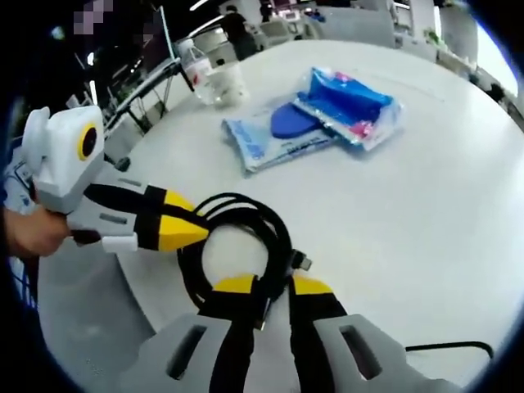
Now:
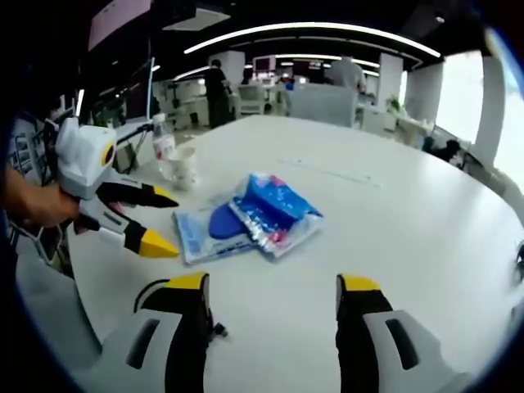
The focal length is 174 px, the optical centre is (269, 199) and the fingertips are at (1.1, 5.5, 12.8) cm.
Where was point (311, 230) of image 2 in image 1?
[397, 124]
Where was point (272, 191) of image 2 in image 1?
[342, 83]
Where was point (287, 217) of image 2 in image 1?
[371, 104]
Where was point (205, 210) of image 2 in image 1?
[262, 114]
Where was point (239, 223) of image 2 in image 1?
[310, 118]
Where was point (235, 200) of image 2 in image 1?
[300, 96]
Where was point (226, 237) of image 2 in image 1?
[296, 136]
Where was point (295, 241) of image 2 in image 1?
[384, 134]
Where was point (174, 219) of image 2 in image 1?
[226, 126]
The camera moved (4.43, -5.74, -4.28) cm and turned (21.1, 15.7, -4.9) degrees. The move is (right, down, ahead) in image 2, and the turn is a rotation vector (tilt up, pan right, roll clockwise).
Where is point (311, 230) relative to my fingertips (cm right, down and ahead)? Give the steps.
Same point in image 1: (397, 124)
Lens distortion: too large to triangulate
Depth by eye ≈ 23.9 cm
Right of the camera = (x - centre x) × depth / focal length = (311 - 269) × 23.9 / 174 = 5.8 cm
Down from the camera = (y - centre y) × depth / focal length = (230 - 199) × 23.9 / 174 = 4.3 cm
From the fingertips = (right, down, depth) - fingertips = (5.8, 4.3, 23.9) - (1.1, 5.5, 12.8) = (4.7, -1.2, 11.1) cm
Is that point where the fingertips would close? no
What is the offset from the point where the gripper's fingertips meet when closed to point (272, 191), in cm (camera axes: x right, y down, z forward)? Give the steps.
Same point in image 1: (342, 83)
Lens distortion: too large to triangulate
Depth by eye ≈ 28.8 cm
Right of the camera = (x - centre x) × depth / focal length = (272 - 269) × 28.8 / 174 = 0.5 cm
Down from the camera = (y - centre y) × depth / focal length = (191 - 199) × 28.8 / 174 = -1.3 cm
From the fingertips = (right, down, depth) - fingertips = (0.5, -1.3, 28.8) - (1.1, 5.5, 12.8) = (-0.6, -6.8, 16.0) cm
Is that point where the fingertips would close? no
